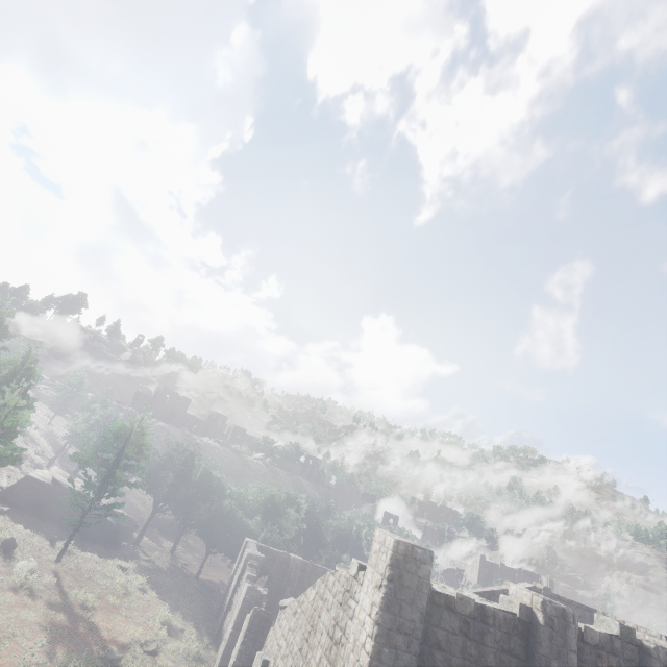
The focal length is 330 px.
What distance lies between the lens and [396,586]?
29.2ft

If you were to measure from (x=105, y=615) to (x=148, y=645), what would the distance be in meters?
3.71

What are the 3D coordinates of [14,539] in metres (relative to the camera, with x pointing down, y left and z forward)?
(14.23, 22.09, 23.06)

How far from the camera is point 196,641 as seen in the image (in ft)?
78.5

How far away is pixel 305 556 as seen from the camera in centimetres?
5147

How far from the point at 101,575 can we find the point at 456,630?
97.2ft

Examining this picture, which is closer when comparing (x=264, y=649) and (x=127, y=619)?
(x=264, y=649)

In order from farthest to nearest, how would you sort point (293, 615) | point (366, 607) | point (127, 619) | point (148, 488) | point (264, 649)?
point (148, 488)
point (127, 619)
point (264, 649)
point (293, 615)
point (366, 607)

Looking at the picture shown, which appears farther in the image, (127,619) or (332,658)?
(127,619)

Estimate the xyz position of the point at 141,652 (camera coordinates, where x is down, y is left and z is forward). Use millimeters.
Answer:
(20114, 12108, 21000)

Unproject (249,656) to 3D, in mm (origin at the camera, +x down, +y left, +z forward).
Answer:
(18331, 4768, 18953)

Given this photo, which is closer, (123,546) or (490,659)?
(490,659)

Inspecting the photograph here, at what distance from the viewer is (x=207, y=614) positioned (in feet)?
101

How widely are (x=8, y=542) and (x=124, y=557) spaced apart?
12938 millimetres

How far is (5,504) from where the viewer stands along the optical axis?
2817cm

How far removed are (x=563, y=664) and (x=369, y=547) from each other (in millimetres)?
60031

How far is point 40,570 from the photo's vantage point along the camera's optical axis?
2292 cm

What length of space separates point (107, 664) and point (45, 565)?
9.42m

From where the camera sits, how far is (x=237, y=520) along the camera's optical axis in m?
40.4

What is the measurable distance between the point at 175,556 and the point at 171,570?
10.1 ft

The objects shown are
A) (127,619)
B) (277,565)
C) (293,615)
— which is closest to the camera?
(293,615)

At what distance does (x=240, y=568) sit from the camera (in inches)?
1143

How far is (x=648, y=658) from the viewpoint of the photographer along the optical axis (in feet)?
34.1
